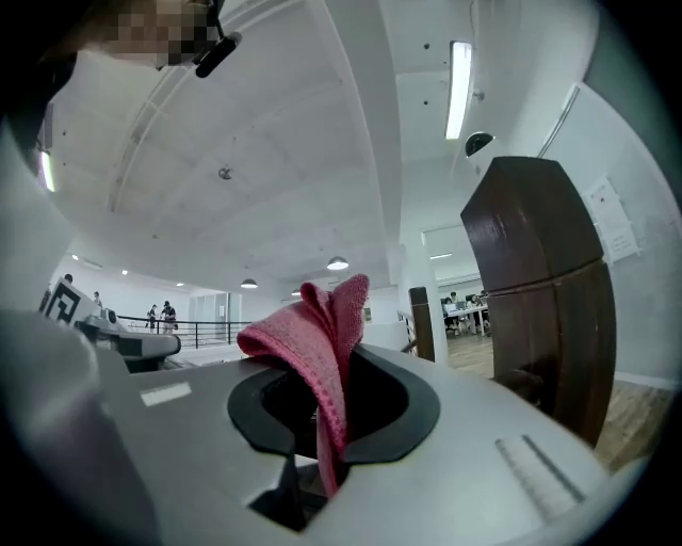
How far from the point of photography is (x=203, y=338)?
143.36 inches

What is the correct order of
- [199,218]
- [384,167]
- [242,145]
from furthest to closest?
[199,218] → [242,145] → [384,167]

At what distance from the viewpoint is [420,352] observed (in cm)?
104.4

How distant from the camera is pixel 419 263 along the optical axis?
2.106 m

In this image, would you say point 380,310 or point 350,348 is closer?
point 350,348

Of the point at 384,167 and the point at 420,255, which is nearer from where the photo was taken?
the point at 384,167

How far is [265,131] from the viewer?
5.340 ft

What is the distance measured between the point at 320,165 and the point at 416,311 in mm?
2474

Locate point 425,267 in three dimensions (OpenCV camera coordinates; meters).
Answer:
(1.149, -0.002, 2.061)

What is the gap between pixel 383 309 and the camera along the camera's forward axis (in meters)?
5.971

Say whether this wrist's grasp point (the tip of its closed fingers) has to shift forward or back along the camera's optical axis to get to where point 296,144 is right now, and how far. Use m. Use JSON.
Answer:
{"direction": "forward", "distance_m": 1.797}

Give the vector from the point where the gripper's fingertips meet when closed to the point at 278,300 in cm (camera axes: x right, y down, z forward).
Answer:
(-282.5, 140.7, 662.5)

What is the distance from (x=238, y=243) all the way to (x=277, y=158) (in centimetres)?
282.8

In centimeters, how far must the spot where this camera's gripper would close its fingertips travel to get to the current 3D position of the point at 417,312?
122.0

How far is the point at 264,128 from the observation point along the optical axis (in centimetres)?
158.2

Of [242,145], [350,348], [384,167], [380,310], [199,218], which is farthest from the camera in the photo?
[380,310]

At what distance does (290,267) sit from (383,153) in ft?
16.861

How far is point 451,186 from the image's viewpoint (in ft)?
7.230

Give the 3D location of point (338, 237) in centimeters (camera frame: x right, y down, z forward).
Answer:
(-11.1, -80.1, 420.0)

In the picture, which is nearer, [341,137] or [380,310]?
[341,137]

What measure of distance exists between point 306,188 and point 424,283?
2520mm

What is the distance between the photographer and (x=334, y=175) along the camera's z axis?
8.210 ft

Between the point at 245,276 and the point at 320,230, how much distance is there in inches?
127.50

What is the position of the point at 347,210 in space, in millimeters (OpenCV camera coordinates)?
(117, -1219, 3321)

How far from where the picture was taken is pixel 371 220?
3612 millimetres

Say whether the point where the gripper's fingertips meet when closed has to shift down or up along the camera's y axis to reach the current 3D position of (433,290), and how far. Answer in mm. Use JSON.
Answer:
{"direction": "down", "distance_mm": 263}

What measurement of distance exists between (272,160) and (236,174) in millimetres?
700
